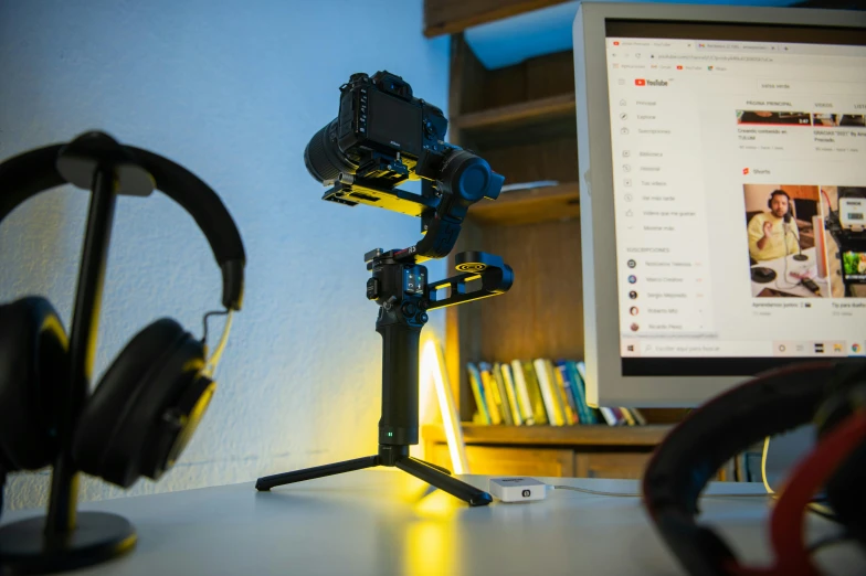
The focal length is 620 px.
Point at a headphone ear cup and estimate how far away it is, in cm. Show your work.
Location: (144, 406)
Edge pixels: (99, 477), (188, 333)
Apparent size = √((188 - 99)² + (477 - 333)²) = 169 px
Real size ≈ 10.1 cm
Distance from the camera = focal length · real size / apparent size = 620 · 10.1 / 169 = 37.1 cm
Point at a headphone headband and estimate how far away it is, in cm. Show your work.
Location: (716, 448)
Edge pixels: (661, 532), (811, 362)
Apparent size = √((811 - 661)² + (532 - 362)²) = 227 px
Real size ≈ 12.4 cm
Distance from the camera = focal length · real size / apparent size = 620 · 12.4 / 227 = 33.9 cm
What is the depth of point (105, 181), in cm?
41.5
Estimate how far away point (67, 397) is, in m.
0.391
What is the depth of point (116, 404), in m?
0.370
